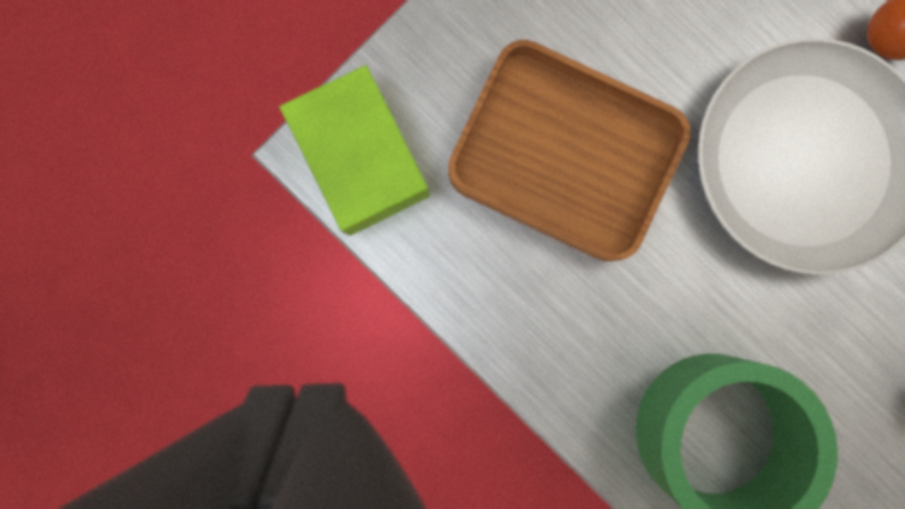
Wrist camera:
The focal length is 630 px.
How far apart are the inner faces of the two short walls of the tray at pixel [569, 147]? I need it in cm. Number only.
12.0
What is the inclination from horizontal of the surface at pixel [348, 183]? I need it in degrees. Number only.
0
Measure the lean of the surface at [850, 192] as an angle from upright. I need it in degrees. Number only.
90
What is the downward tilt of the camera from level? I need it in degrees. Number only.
87
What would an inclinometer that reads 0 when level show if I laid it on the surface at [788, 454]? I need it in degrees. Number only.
90
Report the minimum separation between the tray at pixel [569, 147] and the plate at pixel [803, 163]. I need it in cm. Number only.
0.6
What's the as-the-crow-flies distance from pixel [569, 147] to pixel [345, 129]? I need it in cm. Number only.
14.0
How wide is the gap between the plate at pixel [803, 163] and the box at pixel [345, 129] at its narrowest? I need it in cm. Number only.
16.6
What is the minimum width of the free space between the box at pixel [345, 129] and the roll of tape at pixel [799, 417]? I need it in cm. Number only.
18.2
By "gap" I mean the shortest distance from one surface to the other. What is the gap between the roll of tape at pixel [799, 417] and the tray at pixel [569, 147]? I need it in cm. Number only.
7.3
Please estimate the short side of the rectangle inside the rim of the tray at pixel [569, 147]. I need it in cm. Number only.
9.5
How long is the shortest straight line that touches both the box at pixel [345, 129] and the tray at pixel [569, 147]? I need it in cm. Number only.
1.6
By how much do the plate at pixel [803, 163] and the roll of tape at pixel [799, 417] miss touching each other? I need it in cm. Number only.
5.9
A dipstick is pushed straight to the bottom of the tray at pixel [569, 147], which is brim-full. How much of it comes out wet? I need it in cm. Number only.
1.4
